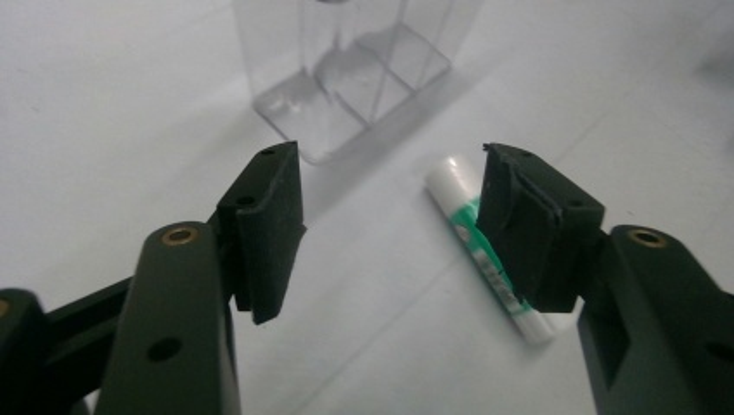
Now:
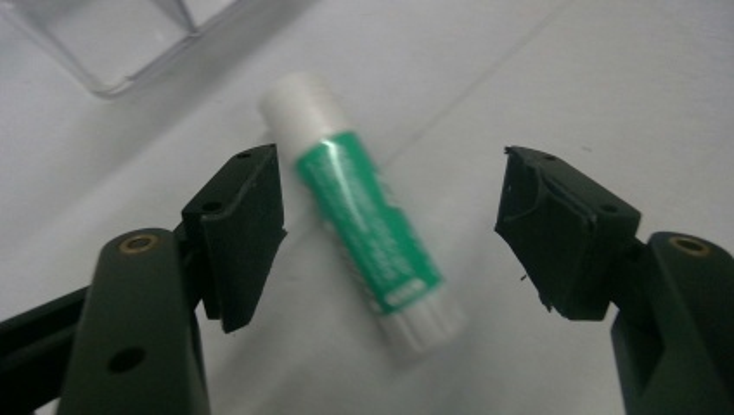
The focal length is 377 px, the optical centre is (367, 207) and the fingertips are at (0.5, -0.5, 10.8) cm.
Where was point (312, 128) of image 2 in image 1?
[461, 194]
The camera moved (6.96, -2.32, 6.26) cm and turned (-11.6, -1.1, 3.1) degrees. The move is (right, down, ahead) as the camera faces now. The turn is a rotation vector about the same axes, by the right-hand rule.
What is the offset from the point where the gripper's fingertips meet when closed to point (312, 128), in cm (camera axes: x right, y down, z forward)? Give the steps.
Same point in image 1: (461, 194)
Lens distortion: small
Corrected for the turn = (461, 194) rotated by (11.6, 1.1, -3.1) degrees = (469, 110)
Parallax in x = 469 - 312 = 157 px
Pixels from centre = 469 - 367 = 102 px
Depth = (focal length · move right - pixels from centre · move ahead) / parallax = (377 · 6.96 - 102 · 6.26) / 157 = (2623.92 - 638.52) / 157 = 1985.4 / 157 = 12.6 cm
Right of the camera = (x - centre x) · depth / focal length = (312 - 367) · 12.6 / 377 = -1.8 cm
Down from the camera = (y - centre y) · depth / focal length = (128 - 207) · 12.6 / 377 = -2.6 cm
Offset = (right, down, depth) - fingertips = (-1.8, -2.6, 12.6) - (0.5, -0.5, 10.8) = (-2.3, -2.1, 1.8) cm
Would closing now pinch that exact spot? no
